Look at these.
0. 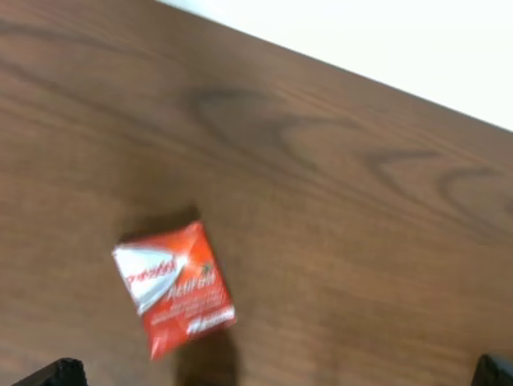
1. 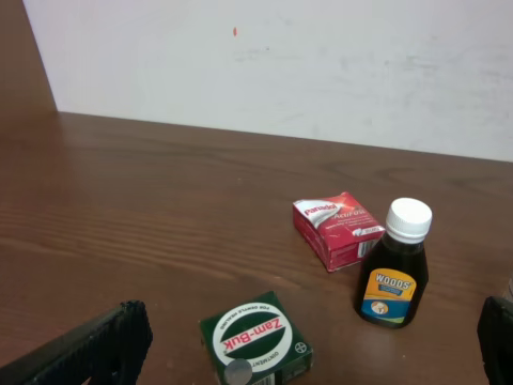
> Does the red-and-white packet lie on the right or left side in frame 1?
right
